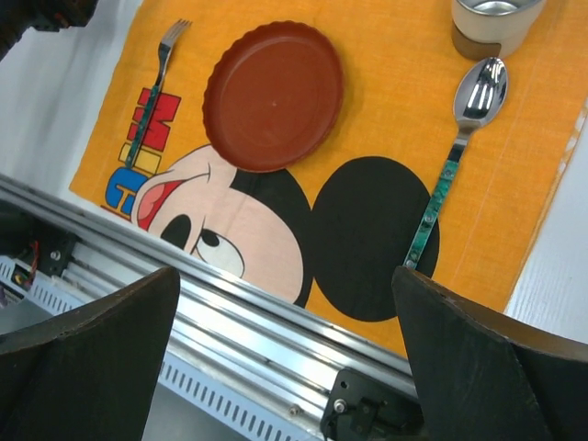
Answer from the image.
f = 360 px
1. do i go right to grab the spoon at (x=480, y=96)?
Yes
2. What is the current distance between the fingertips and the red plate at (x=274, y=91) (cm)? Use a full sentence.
The red plate at (x=274, y=91) sits 31.4 cm from the gripper's fingertips.
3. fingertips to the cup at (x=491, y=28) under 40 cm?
Yes
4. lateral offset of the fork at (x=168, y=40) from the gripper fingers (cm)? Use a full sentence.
The off-center distance of the fork at (x=168, y=40) from the gripper centerline is 16.1 cm left.
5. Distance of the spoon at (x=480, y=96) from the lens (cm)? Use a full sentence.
The distance between the lens and the spoon at (x=480, y=96) is 32.3 cm.
